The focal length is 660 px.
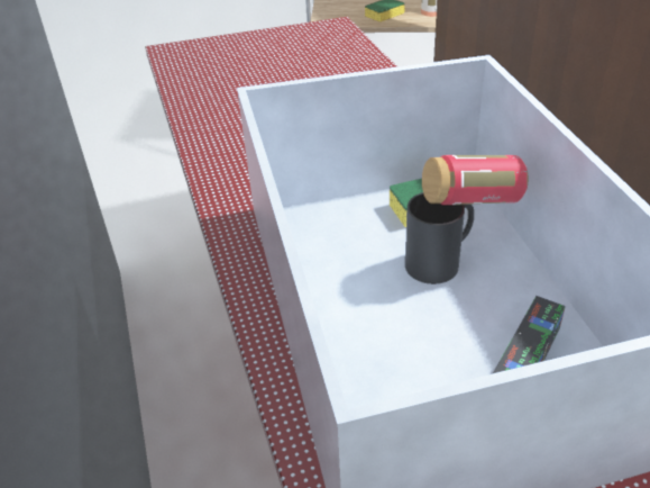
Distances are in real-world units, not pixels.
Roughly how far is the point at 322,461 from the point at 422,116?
58.6cm

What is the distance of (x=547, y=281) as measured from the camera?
93.8 cm

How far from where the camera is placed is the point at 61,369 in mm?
834

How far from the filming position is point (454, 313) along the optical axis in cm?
89.9

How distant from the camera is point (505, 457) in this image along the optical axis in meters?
0.610

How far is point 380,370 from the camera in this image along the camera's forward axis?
0.830 m

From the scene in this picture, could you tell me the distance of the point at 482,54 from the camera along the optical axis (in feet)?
5.496

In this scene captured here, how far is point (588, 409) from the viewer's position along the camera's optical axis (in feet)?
1.953

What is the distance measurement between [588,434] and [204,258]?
159.9cm

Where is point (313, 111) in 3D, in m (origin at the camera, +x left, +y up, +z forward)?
(0.017, 0.202, 1.010)

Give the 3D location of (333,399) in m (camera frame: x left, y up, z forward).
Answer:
(-0.007, -0.124, 0.533)

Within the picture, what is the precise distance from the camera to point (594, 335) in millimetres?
854

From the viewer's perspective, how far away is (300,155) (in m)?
1.053

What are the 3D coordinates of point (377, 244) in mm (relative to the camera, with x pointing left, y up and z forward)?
(-82, -1, 1020)
